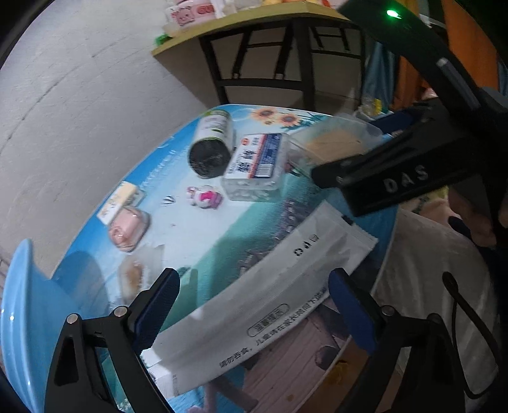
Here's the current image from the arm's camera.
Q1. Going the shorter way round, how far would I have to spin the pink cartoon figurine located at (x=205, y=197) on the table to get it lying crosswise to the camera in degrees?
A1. 34

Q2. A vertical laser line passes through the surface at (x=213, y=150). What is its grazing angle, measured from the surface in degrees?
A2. 6

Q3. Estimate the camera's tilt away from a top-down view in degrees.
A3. 41

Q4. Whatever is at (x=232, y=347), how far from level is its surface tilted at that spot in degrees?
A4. 6

